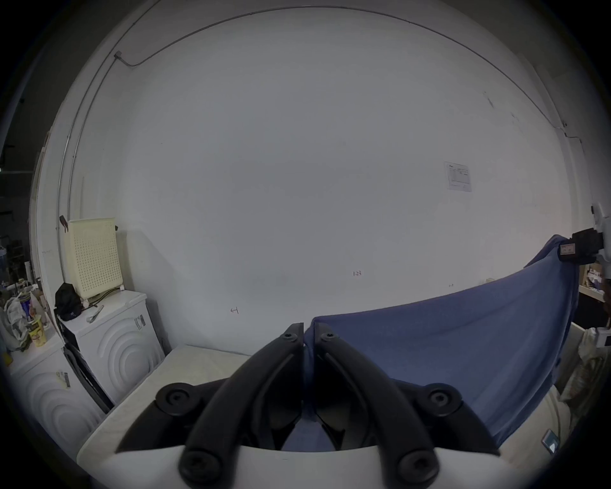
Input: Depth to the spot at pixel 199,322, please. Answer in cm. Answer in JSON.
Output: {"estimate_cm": 91.8}
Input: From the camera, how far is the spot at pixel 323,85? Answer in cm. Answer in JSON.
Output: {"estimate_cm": 72.6}
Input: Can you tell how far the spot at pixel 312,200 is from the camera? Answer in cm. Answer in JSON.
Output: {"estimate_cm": 81.0}
